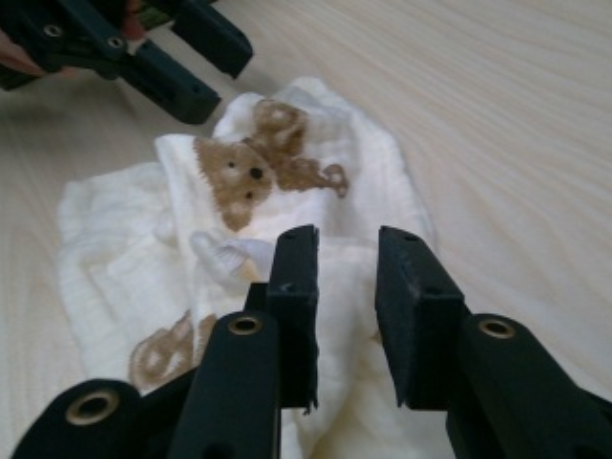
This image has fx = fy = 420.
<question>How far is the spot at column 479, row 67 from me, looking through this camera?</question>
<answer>241 millimetres</answer>
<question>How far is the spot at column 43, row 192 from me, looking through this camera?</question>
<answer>230 millimetres</answer>
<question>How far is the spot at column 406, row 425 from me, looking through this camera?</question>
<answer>137 millimetres</answer>
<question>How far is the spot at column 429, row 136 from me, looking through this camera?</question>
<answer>214 millimetres</answer>
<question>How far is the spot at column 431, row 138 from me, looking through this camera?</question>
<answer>213 millimetres</answer>
